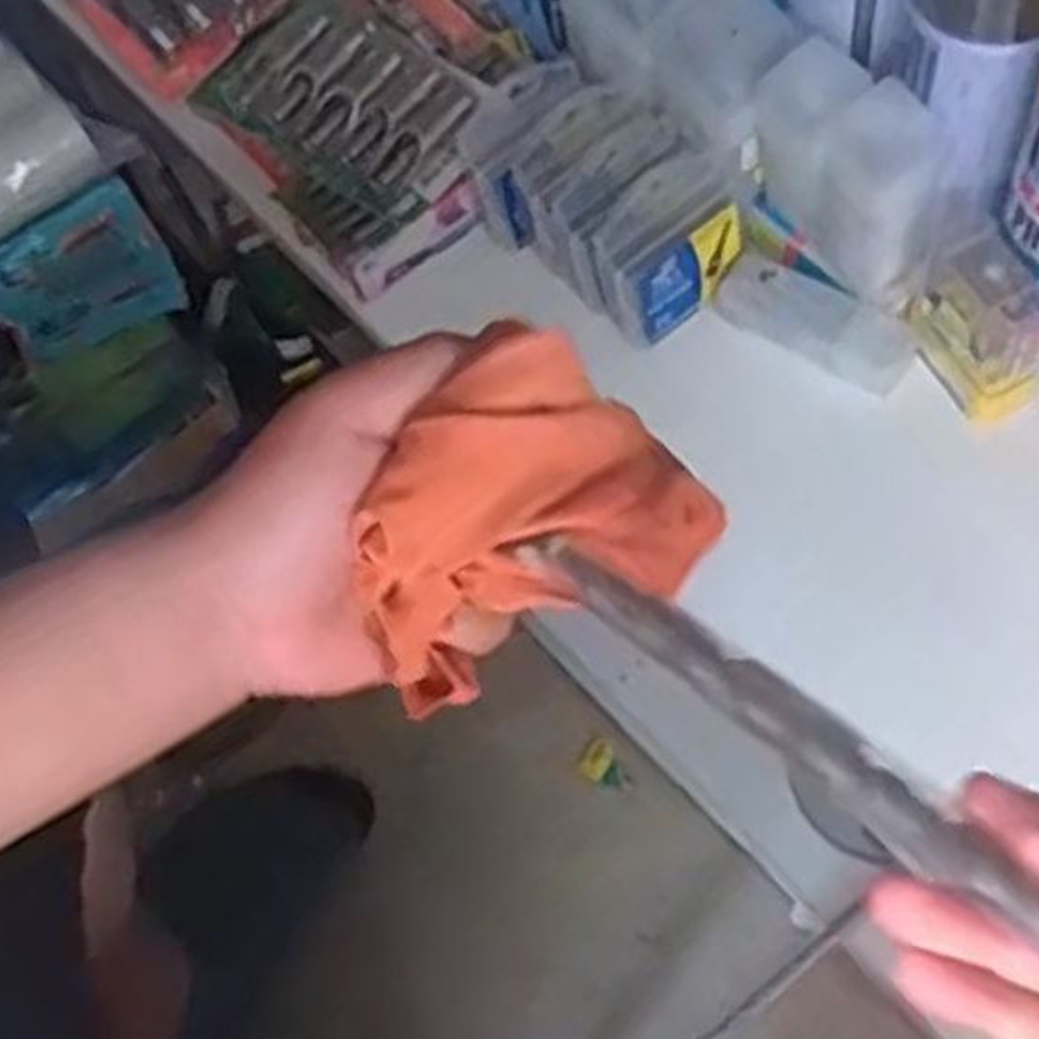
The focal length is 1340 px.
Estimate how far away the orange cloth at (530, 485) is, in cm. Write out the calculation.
Edges: (384, 675), (720, 505)
True size ~ 11.1 cm
Size in pixels = sqrt((720 - 384)**2 + (675 - 505)**2) = 377 px
Depth = focal length * true size / size in pixels = 1340 * 11.1 / 377 = 39.5 cm
